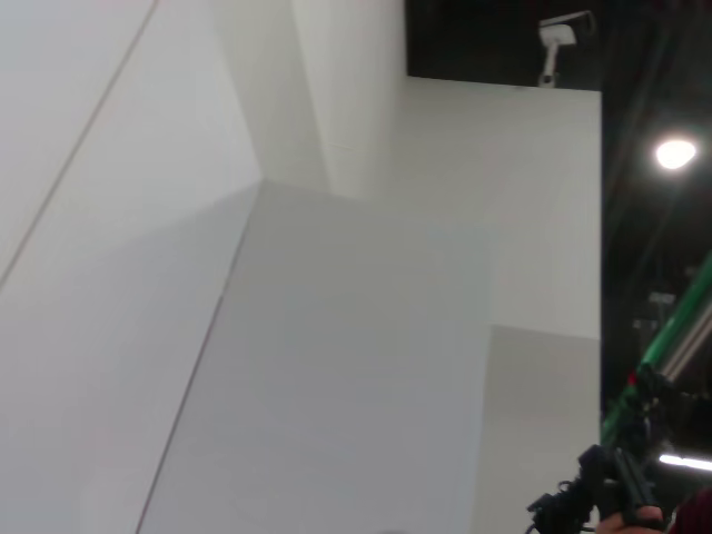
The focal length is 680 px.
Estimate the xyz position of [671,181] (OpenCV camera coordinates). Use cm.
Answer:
(195.2, -53.5, 414.6)

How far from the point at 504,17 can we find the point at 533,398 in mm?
1430

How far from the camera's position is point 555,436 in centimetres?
191.2

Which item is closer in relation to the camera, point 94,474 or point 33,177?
point 33,177

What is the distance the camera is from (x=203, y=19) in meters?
0.84

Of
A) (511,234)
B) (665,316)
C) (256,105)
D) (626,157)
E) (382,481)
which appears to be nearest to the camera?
(382,481)

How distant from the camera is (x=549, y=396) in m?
1.97

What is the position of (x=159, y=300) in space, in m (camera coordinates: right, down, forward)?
(-0.219, 0.036, 0.786)

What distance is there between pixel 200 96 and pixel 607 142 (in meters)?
3.64

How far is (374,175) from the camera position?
6.956 feet

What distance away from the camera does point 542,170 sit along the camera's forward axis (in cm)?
241.3

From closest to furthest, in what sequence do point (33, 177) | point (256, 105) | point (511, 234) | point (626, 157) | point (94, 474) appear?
point (33, 177) < point (94, 474) < point (256, 105) < point (511, 234) < point (626, 157)

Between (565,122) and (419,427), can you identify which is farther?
(565,122)

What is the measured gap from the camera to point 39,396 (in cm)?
58.9

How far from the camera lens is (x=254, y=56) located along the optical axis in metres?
1.02

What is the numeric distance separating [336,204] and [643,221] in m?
3.97

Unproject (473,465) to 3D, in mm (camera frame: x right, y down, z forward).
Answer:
(158, 249, 865)

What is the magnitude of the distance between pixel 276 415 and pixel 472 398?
0.27m

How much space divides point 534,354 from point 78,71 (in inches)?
66.91

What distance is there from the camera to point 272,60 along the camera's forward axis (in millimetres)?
1102

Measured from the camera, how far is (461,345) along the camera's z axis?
964 mm

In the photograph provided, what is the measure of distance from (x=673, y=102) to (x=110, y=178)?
3.69 m

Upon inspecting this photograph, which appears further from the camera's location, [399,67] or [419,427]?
[399,67]
